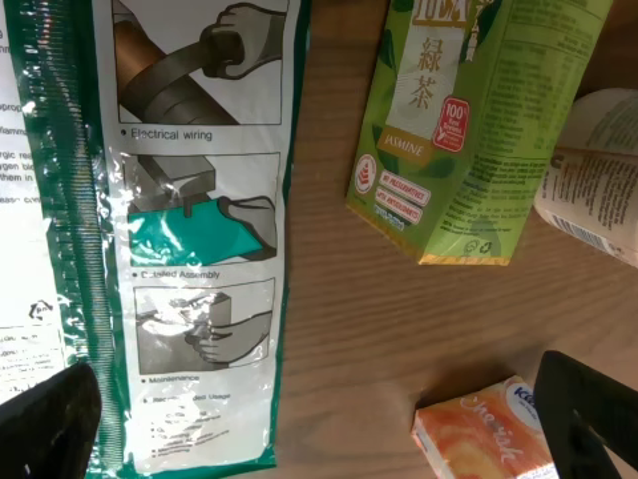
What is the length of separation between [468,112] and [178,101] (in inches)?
3.32

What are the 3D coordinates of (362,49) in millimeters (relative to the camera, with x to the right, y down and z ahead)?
(16, -68, 155)

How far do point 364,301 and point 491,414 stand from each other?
11.0cm

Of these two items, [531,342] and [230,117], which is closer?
[230,117]

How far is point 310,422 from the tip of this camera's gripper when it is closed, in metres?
0.15

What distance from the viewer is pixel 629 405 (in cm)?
7.0

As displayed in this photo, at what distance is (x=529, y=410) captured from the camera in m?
0.25

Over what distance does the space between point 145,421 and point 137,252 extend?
0.08 meters

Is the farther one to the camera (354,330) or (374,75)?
(354,330)

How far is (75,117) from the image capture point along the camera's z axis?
12.1 cm

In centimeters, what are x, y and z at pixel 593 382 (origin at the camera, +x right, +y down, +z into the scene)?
(4.9, 2.6, 7.8)

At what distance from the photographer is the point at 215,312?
164mm

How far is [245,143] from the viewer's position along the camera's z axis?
0.465ft

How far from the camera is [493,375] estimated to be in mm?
263

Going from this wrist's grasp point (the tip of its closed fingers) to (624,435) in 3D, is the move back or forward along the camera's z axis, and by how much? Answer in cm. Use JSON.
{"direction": "back", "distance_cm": 2.4}

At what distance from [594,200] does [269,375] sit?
15.0 cm

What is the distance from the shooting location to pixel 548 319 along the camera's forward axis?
0.842ft

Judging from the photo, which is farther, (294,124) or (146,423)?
(146,423)

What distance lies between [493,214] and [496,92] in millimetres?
36

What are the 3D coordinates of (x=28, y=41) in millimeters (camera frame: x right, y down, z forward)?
(-77, -52, 111)

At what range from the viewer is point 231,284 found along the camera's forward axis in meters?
0.16

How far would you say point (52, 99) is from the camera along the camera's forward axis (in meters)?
0.12

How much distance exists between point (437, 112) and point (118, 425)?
0.546 ft

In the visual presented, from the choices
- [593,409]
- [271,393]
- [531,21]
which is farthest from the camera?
[271,393]

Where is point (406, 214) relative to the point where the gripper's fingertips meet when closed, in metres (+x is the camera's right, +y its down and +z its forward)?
(0.031, -0.042, 0.045)

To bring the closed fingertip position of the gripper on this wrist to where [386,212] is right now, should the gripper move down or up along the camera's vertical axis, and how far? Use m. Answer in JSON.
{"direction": "up", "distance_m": 0.044}

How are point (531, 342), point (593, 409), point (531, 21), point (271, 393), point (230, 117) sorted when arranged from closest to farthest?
point (593, 409), point (531, 21), point (230, 117), point (271, 393), point (531, 342)
